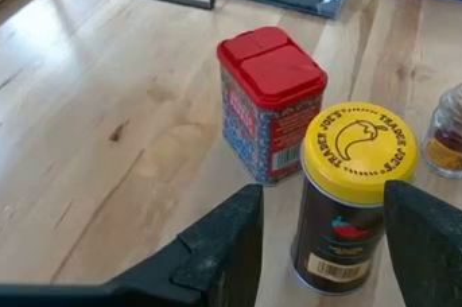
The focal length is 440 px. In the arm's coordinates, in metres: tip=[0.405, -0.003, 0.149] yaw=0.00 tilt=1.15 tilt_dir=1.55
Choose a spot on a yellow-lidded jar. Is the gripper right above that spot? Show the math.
Yellow-lidded jar: pixel (356, 195)
Spot straight below the gripper: below the image
Gap right in the image ≈ 0.023 m
Gap up in the image ≈ 0.039 m
Image right, in the arm's axes = (cos(yaw), sin(yaw)) = (cos(0.00), sin(0.00)) = (1.000, 0.000)
Image up, in the arm's axes = (-sin(yaw), cos(yaw)) = (0.000, 1.000)
Move = gap right × image right + gap up × image up = 0.023 × (1.000, 0.000) + 0.039 × (0.000, 1.000) = (0.023, 0.039) m
Goal = tip + move = (0.405, -0.003) + (0.023, 0.039) = (0.428, 0.036) m
Length of the move = √(0.023² + 0.039²) = 0.045 m
Lined up (within 0.02 m)? 0.045 ≥ 0.02, so no
